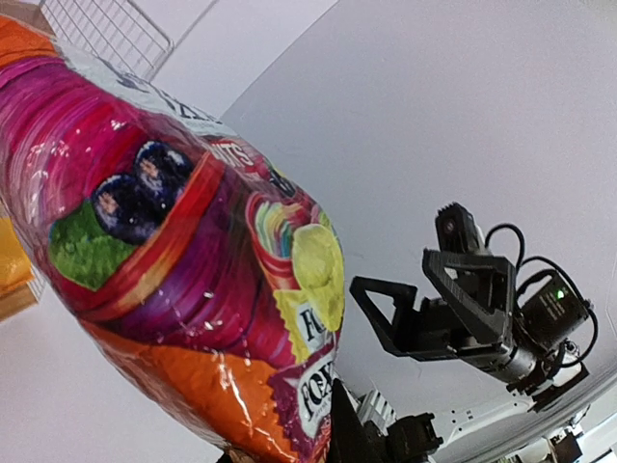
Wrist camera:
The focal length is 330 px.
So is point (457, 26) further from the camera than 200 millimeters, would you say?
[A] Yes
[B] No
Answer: A
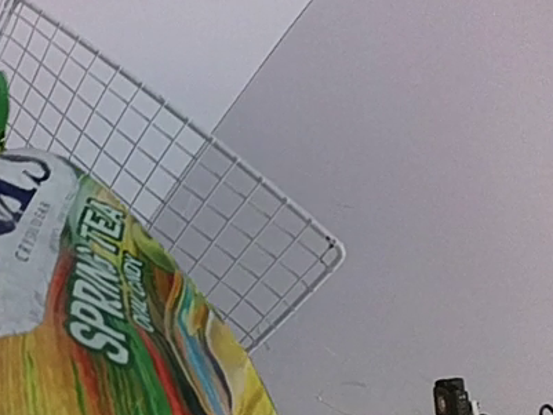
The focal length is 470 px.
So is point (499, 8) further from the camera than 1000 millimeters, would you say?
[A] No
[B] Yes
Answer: A
